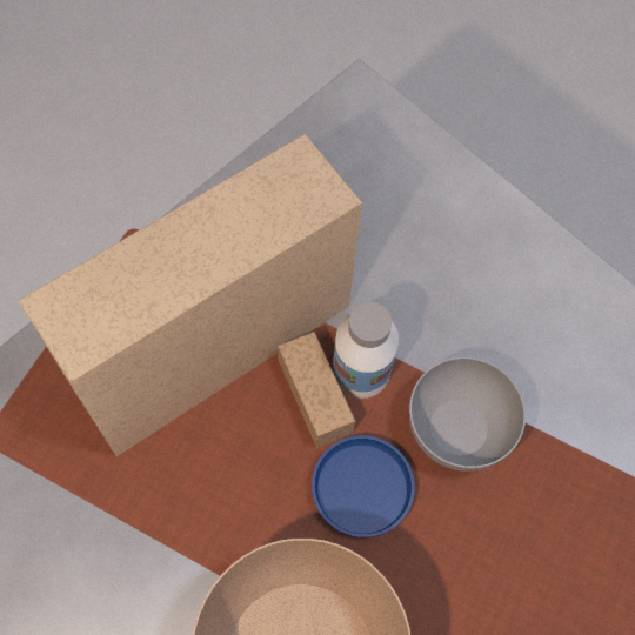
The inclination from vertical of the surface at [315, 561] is 10 degrees.
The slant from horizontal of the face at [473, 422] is 0 degrees.
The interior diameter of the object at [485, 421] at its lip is 8.3 cm.
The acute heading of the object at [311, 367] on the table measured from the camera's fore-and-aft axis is 26 degrees.
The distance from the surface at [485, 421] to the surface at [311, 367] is 14.3 cm.
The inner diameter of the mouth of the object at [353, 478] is 7.2 cm.
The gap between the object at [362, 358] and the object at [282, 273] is 2.7 cm.
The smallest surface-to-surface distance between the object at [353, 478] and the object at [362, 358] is 3.4 cm.
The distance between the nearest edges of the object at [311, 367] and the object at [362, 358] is 0.4 cm.
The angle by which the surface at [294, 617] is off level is 0 degrees.
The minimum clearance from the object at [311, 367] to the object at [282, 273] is 0.6 cm.
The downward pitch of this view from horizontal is 67 degrees.
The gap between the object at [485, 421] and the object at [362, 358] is 2.3 cm.
